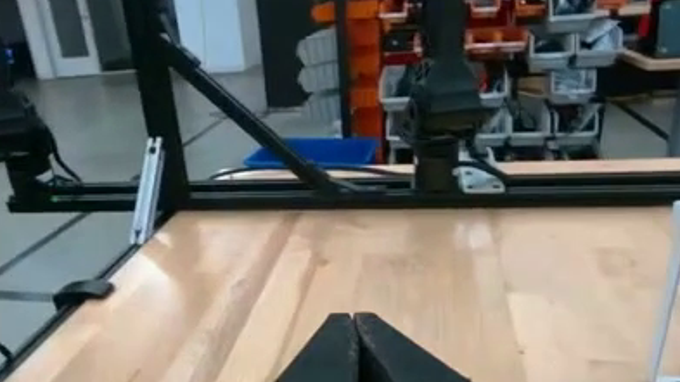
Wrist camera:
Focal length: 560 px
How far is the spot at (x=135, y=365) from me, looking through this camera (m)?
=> 0.45
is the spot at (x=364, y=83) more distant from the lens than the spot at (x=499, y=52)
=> Yes
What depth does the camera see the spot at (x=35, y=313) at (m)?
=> 2.12
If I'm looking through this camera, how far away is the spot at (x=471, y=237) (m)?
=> 0.64
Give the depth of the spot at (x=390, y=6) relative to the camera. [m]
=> 2.41
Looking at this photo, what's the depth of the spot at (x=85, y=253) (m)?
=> 2.65
